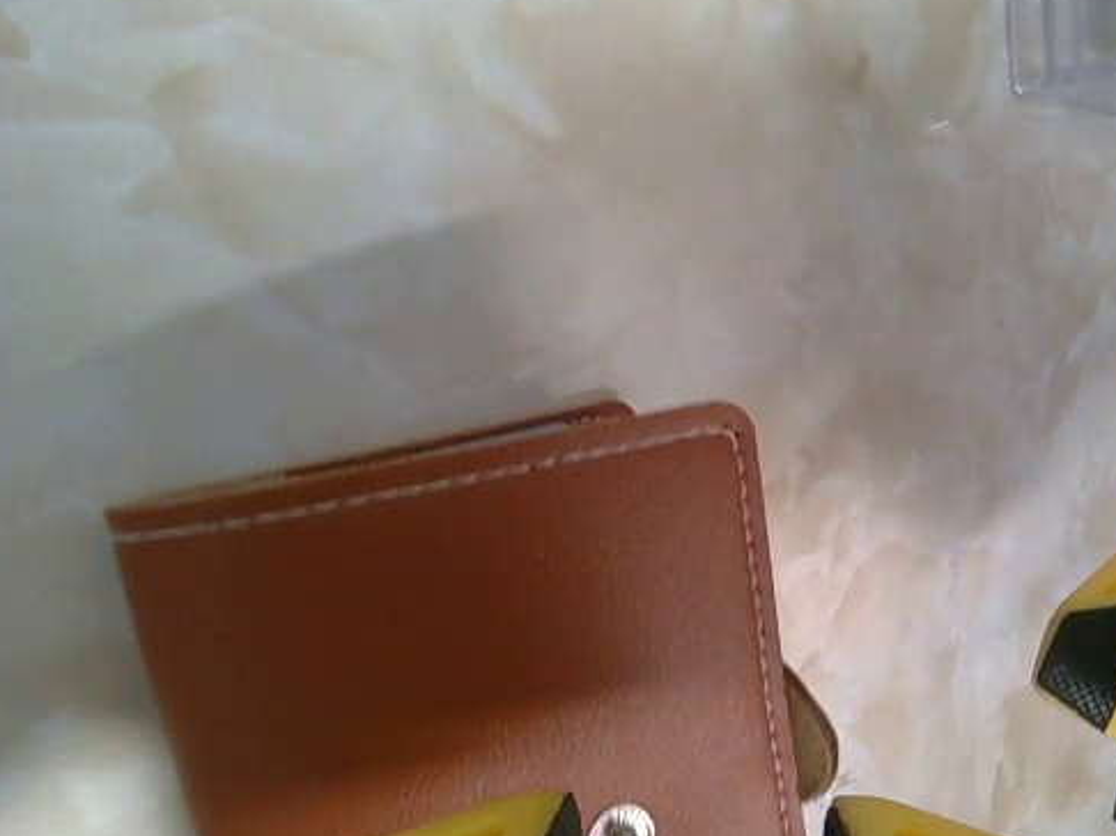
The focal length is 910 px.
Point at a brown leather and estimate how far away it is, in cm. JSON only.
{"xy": [396, 637], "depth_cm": 10.5}
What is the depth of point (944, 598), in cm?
22.5
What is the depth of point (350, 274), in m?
0.12
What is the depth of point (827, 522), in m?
0.19
